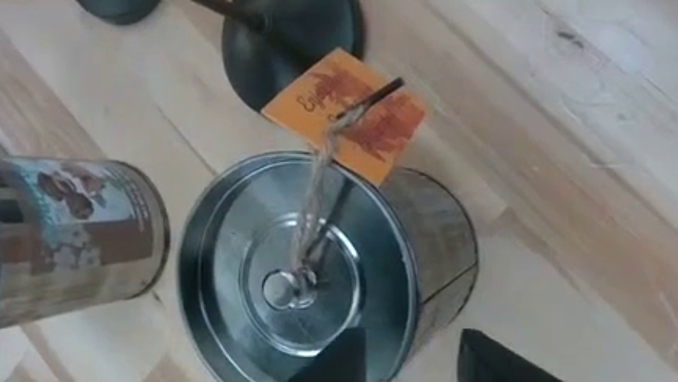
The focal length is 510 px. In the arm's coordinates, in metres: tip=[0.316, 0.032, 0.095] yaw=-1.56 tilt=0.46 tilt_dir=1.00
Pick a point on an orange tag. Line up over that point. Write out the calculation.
Orange tag: at (358, 156)
Going straight down, the gripper lands at: (491, 283)
Gap right in the image ≈ -0.023 m
Gap up in the image ≈ 0.043 m
Image right, in the arm's axes = (cos(yaw), sin(yaw)) = (cos(-1.56), sin(-1.56)) = (0.011, -1.000)
Image up, in the arm's axes = (-sin(yaw), cos(yaw)) = (1.000, 0.011)
Move = gap right × image right + gap up × image up = -0.023 × (0.011, -1.000) + 0.043 × (1.000, 0.011) = (0.043, 0.023) m
Target = tip + move = (0.316, 0.032) + (0.043, 0.023) = (0.359, 0.055) m
Length of the move = √(0.043² + 0.023²) = 0.049 m
Lined up already (within 0.02 m)? 0.049 ≥ 0.02, so no
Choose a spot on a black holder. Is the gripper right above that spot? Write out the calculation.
Black holder: at (292, 14)
Going straight down, the gripper lands at: (491, 283)
Gap right in the image ≈ -0.083 m
Gap up in the image ≈ 0.110 m
Image right, in the arm's axes = (cos(yaw), sin(yaw)) = (cos(-1.56), sin(-1.56)) = (0.011, -1.000)
Image up, in the arm's axes = (-sin(yaw), cos(yaw)) = (1.000, 0.011)
Move = gap right × image right + gap up × image up = -0.083 × (0.011, -1.000) + 0.110 × (1.000, 0.011) = (0.109, 0.084) m
Target = tip + move = (0.316, 0.032) + (0.109, 0.084) = (0.425, 0.116) m
Length of the move = √(0.109² + 0.084²) = 0.138 m
Lined up (within 0.02 m)? 0.138 ≥ 0.02, so no
